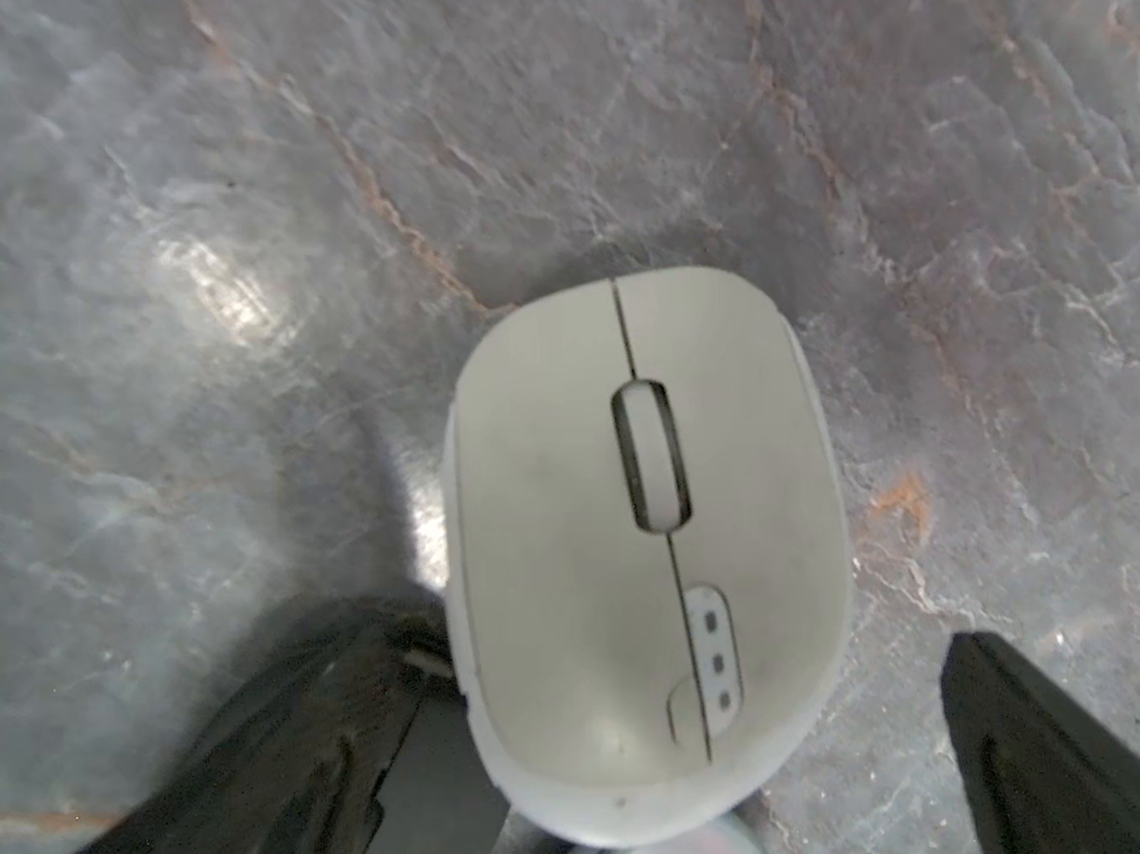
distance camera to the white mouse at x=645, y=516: 85 millimeters.
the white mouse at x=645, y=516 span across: 61 millimeters.
